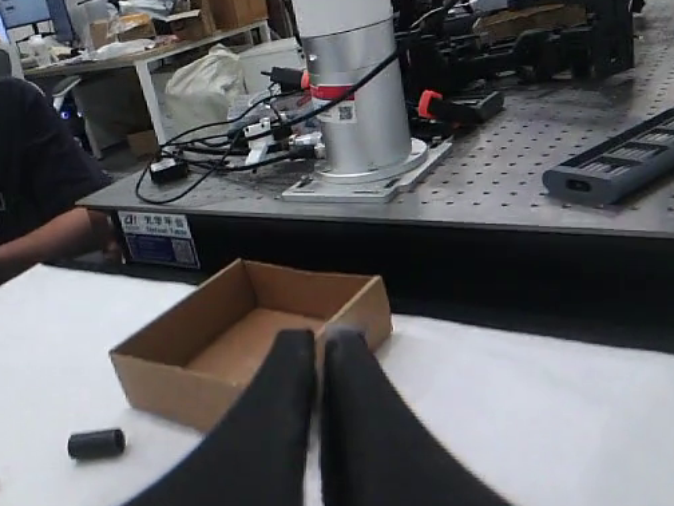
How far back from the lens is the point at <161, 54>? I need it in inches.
The camera is 99.5 in from the point at <161, 54>.
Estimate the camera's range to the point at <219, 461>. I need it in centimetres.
It's roughly 7.7 cm from the lens.
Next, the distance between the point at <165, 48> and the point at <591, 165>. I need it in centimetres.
My estimate is 244.4 cm.
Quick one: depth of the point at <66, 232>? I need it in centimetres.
It's roughly 86.0 cm from the lens.
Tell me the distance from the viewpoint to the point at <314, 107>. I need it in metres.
Around 0.629 m.
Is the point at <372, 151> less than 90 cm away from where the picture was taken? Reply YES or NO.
YES
